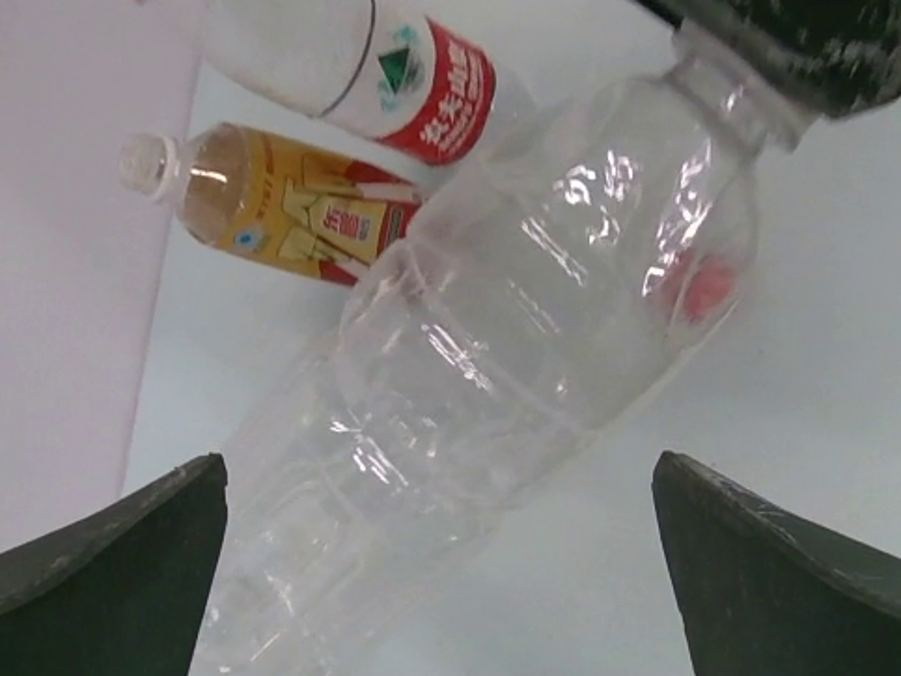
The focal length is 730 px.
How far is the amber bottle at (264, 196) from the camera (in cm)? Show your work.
Physical size ≈ 6.3 cm
Edge pixels: (245, 256), (283, 137)
Apparent size = √((283 − 245)² + (256 − 137)²) = 125 px
Distance = focal length × physical size / apparent size = 730 × 6.3 / 125 = 36.8 cm
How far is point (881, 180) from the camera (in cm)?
28.2
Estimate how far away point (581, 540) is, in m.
0.363
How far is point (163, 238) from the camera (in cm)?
73.0
